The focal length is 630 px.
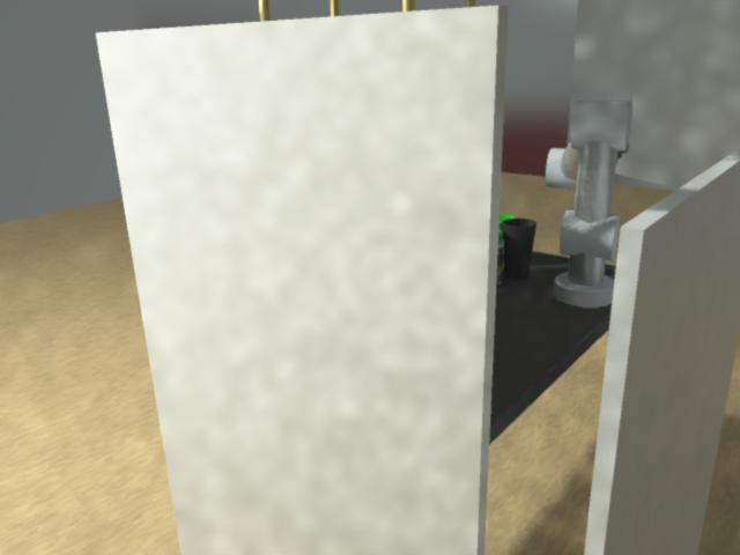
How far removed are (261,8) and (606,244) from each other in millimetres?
675

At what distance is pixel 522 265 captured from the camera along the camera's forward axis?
124.1 centimetres

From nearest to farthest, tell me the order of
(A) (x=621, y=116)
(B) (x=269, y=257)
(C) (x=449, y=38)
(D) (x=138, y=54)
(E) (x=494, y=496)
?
1. (C) (x=449, y=38)
2. (B) (x=269, y=257)
3. (D) (x=138, y=54)
4. (A) (x=621, y=116)
5. (E) (x=494, y=496)

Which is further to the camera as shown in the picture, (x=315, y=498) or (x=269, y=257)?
(x=315, y=498)

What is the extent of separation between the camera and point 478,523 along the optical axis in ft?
2.576

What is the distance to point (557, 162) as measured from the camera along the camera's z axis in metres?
1.273

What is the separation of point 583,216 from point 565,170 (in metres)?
0.191

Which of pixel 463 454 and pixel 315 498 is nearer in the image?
pixel 463 454

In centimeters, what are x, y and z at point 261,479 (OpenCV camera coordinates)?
(-18.3, 34.2, 107.4)

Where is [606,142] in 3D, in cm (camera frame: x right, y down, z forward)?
(39.2, -22.3, 105.1)

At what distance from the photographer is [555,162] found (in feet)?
4.183

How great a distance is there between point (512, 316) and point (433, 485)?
379mm

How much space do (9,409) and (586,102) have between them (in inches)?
86.55

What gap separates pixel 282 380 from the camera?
0.957m

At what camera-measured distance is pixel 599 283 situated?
1125 mm

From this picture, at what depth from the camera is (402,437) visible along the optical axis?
0.827 meters

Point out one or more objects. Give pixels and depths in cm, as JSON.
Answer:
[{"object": "cup", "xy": [518, 246], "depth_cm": 122.5}]

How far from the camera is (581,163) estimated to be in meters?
1.085
